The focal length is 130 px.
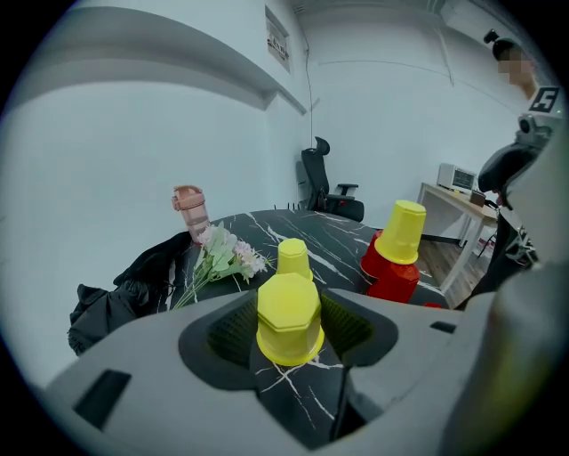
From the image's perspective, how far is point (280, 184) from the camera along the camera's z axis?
1076mm

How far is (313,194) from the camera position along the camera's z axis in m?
1.279

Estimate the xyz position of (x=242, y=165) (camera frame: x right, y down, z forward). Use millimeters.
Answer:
(-263, -353, 734)

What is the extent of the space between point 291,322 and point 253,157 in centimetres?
92.2

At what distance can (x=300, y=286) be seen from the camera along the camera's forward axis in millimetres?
112

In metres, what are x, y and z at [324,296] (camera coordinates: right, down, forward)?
(0.031, 0.059, 0.101)

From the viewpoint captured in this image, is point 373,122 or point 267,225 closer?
point 267,225

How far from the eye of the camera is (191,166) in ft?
1.498

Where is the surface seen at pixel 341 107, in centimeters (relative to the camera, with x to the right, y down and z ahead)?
(59.8, -127.7, 111.7)

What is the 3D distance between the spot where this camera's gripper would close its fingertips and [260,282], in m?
0.162

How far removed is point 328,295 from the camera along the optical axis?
98 mm

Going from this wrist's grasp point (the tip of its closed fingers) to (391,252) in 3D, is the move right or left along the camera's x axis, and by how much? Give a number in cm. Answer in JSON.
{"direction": "right", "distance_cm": 14.5}

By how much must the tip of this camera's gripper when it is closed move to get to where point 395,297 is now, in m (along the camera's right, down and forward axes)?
(0.146, 0.051, 0.036)

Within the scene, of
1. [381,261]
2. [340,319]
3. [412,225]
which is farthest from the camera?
[381,261]

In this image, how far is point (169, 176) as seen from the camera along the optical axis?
1.251ft

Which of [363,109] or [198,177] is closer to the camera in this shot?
[198,177]

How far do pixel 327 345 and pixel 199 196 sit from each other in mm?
458

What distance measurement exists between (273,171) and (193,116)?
0.679 metres

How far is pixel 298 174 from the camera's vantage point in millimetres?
1330

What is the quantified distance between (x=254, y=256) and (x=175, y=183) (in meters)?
0.447

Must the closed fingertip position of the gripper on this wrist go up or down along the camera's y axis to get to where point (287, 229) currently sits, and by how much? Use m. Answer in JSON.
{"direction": "up", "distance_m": 0.039}

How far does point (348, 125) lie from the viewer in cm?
118.5

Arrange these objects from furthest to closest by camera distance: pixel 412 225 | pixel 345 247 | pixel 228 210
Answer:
pixel 228 210 > pixel 345 247 > pixel 412 225

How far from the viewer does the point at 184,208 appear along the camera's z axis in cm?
32.8

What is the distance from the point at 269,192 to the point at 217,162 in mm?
532

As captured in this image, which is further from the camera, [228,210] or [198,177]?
[228,210]

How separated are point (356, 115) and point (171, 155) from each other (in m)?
1.670
